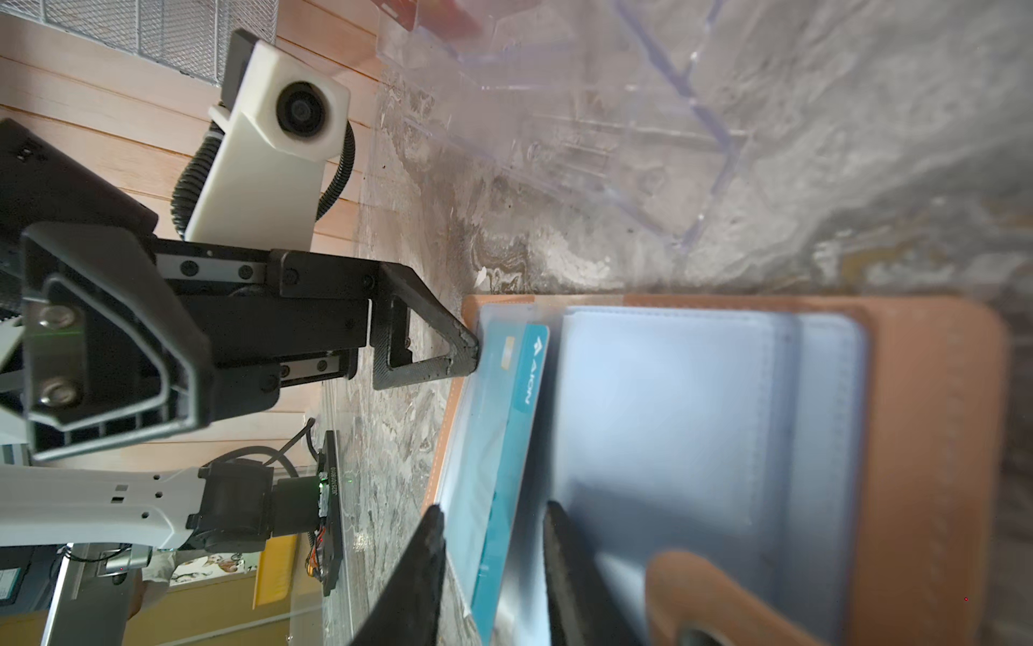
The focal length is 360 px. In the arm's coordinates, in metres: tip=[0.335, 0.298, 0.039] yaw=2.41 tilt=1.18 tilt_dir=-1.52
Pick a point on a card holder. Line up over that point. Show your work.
Card holder: pixel (922, 447)
Spot straight below the gripper: (573, 512)
Offset right in the image ~ 0.073 m
Offset up in the image ~ 0.023 m
Image right, in the arm's axes = (cos(yaw), sin(yaw)) = (cos(2.41), sin(2.41)) = (-0.744, 0.668)
Image up, in the arm's axes = (-sin(yaw), cos(yaw)) = (-0.668, -0.744)
Move = offset right * image right + offset up * image up = 0.073 * (-0.744, 0.668) + 0.023 * (-0.668, -0.744) = (-0.070, 0.032) m
Goal = tip + move = (0.335, 0.298) + (-0.070, 0.032) = (0.265, 0.330) m
Length of the move = sqrt((-0.070)**2 + 0.032**2) = 0.077 m
Lined up before moving (within 0.02 m)? 0.077 >= 0.02, so no
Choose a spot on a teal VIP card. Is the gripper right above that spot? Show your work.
Teal VIP card: pixel (511, 437)
Spot straight below the gripper: (573, 512)
Offset right in the image ~ -0.010 m
Offset up in the image ~ 0.020 m
Image right, in the arm's axes = (cos(yaw), sin(yaw)) = (cos(2.41), sin(2.41)) = (-0.744, 0.668)
Image up, in the arm's axes = (-sin(yaw), cos(yaw)) = (-0.668, -0.744)
Move = offset right * image right + offset up * image up = -0.010 * (-0.744, 0.668) + 0.020 * (-0.668, -0.744) = (-0.006, -0.022) m
Goal = tip + move = (0.335, 0.298) + (-0.006, -0.022) = (0.329, 0.276) m
Length of the move = sqrt((-0.006)**2 + (-0.022)**2) = 0.023 m
Lined up (within 0.02 m)? 0.023 >= 0.02, so no
